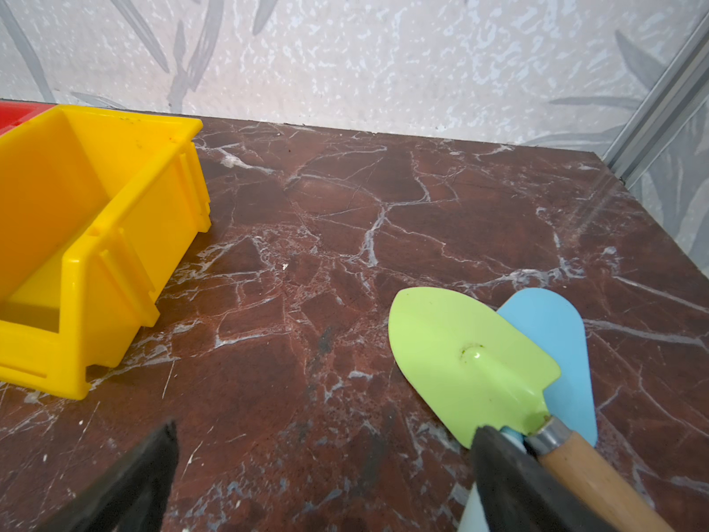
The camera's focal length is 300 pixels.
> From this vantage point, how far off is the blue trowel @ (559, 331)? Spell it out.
Eight inches
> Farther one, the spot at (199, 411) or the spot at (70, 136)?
The spot at (70, 136)
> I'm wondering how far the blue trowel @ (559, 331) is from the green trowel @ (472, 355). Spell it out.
Two inches
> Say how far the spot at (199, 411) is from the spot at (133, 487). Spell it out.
Four inches
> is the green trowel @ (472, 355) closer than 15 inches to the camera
Yes
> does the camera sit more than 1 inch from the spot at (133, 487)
Yes
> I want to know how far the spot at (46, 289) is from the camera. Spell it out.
Seven inches
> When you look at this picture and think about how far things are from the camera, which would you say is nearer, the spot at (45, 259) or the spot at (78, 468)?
The spot at (78, 468)
